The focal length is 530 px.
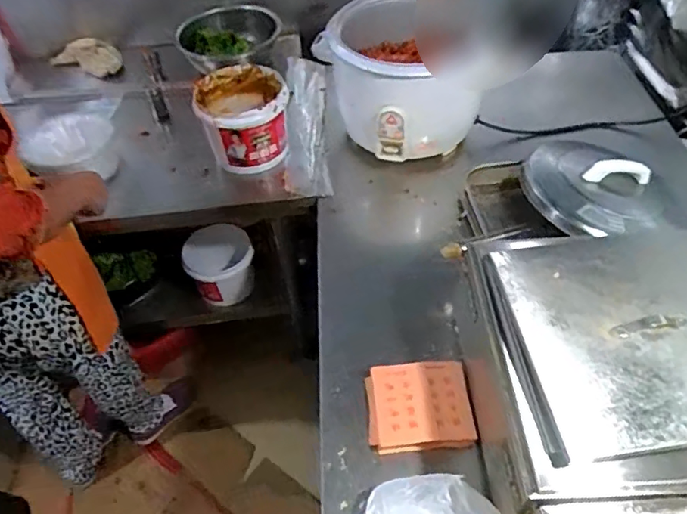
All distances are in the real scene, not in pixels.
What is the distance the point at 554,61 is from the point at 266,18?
2.402ft

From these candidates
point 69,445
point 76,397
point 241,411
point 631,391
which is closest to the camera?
point 631,391

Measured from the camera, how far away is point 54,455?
1.192 m

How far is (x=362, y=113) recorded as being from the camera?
1052mm

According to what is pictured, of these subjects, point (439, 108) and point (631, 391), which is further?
point (439, 108)

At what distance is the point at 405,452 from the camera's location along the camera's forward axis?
73.5 centimetres

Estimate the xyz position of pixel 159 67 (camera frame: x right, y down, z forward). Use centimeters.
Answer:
(-41.4, -42.6, 119.7)

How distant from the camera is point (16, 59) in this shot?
1183 mm

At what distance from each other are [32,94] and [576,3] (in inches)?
50.08

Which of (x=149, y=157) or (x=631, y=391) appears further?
(x=149, y=157)

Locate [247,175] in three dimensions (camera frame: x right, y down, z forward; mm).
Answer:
(-187, -159, 1040)

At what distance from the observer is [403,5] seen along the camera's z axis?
3.436ft

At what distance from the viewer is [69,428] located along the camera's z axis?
1170mm

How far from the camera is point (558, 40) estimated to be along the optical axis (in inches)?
54.86

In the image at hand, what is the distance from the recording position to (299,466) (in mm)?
1466

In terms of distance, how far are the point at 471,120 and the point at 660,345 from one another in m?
0.599

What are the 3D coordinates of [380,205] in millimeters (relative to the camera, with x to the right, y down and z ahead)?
(75, -106, 1092)

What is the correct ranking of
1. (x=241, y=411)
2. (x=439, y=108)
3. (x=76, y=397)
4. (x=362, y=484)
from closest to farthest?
1. (x=362, y=484)
2. (x=439, y=108)
3. (x=76, y=397)
4. (x=241, y=411)

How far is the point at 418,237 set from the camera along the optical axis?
1.105 metres

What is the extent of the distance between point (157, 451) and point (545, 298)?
1147mm

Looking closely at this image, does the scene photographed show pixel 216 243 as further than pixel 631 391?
Yes

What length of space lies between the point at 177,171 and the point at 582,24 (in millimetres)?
1068

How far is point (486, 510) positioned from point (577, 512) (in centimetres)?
12.7
